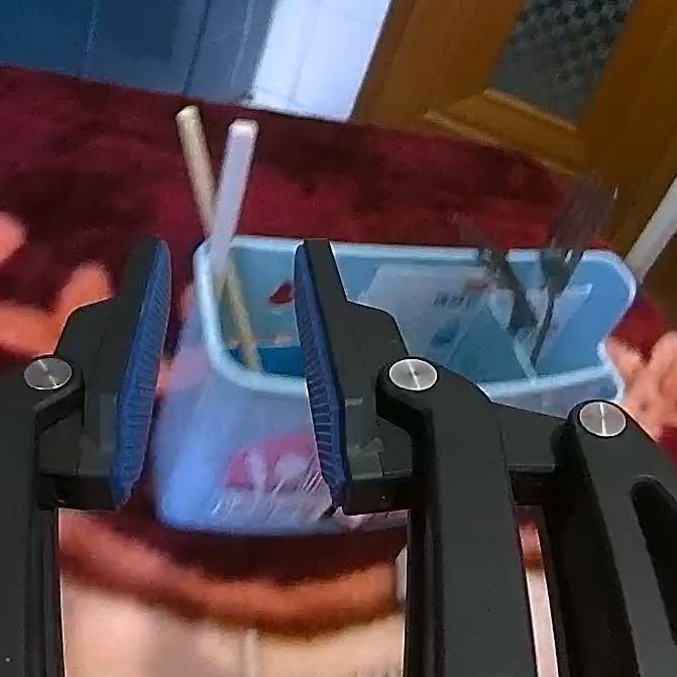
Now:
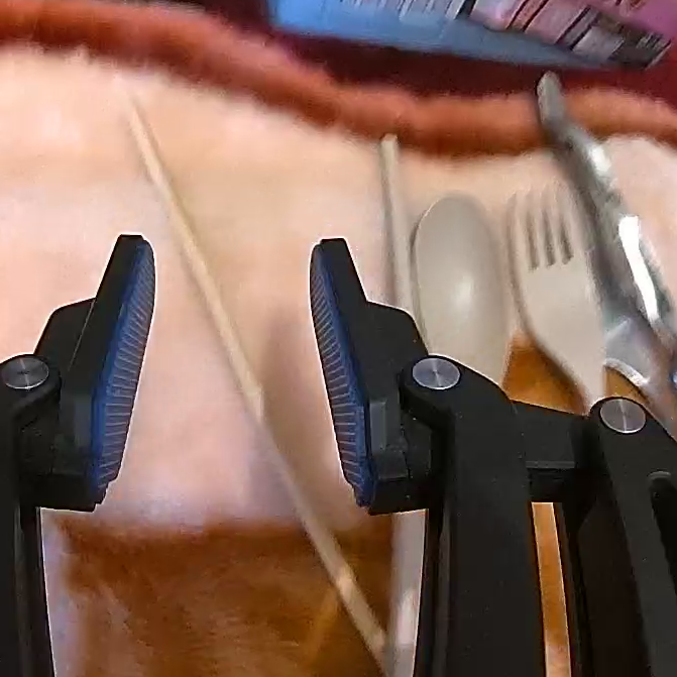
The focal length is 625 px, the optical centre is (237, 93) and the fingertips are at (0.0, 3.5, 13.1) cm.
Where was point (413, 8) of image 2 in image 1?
[280, 512]
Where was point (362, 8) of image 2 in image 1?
[233, 516]
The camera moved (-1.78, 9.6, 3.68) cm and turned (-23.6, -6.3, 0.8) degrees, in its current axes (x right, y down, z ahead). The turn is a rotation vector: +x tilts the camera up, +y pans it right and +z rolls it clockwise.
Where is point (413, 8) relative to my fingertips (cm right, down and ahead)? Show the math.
Same point in image 1: (280, 512)
Lens distortion: too large to triangulate
Depth ≈ 20.2 cm
Right of the camera ≈ 5.9 cm
Down from the camera ≈ -2.8 cm
From the fingertips = (right, down, depth) - fingertips = (5.9, -2.8, 20.2) - (0.0, 3.5, 13.1) = (5.9, -6.3, 7.1) cm
Is that point where the fingertips would close? no
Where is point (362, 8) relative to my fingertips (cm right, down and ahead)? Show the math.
Same point in image 1: (233, 516)
Lens distortion: too large to triangulate
Depth ≈ 20.5 cm
Right of the camera = (x - centre x) · depth / focal length = (362 - 237) · 20.5 / 625 = 4.1 cm
Down from the camera = (y - centre y) · depth / focal length = (8 - 93) · 20.5 / 625 = -2.8 cm
From the fingertips = (right, down, depth) - fingertips = (4.1, -2.8, 20.5) - (0.0, 3.5, 13.1) = (4.1, -6.3, 7.4) cm
Is that point where the fingertips would close? no
